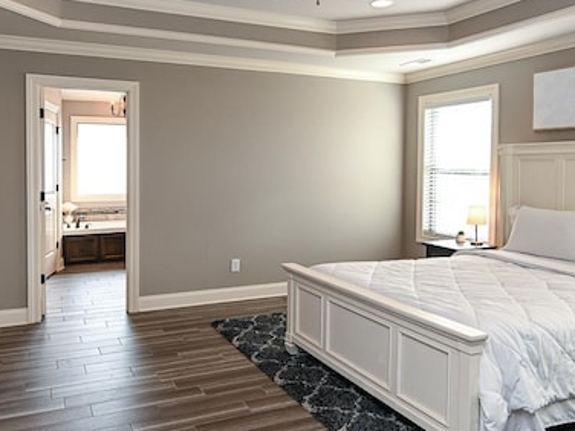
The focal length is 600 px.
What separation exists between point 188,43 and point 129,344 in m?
2.63

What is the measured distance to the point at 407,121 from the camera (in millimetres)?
6952

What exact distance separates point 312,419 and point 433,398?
2.53ft

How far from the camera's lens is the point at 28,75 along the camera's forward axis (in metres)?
5.32

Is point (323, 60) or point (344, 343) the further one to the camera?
point (323, 60)

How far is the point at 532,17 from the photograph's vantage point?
4.38m

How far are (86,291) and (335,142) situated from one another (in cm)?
327

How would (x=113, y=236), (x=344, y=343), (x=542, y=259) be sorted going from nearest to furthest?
(x=344, y=343) → (x=542, y=259) → (x=113, y=236)

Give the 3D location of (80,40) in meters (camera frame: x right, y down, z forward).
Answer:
(-1.74, -1.48, 5.32)

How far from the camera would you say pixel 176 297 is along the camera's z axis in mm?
6015

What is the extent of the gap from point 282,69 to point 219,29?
120cm

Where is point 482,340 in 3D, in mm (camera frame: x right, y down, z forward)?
(842, 538, 2529)

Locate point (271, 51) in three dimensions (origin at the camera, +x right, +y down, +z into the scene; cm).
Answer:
(-14, -153, 569)

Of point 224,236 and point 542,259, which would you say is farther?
point 224,236

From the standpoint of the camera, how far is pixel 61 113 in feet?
30.9

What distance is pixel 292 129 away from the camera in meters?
6.46

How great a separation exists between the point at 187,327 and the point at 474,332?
3199mm

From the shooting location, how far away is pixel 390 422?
10.4 ft

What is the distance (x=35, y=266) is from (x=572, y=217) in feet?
14.7

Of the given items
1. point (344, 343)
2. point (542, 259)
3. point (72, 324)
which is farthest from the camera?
point (72, 324)

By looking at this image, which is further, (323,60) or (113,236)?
(113,236)

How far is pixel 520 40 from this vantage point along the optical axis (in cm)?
496

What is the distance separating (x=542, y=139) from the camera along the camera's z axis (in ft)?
16.8
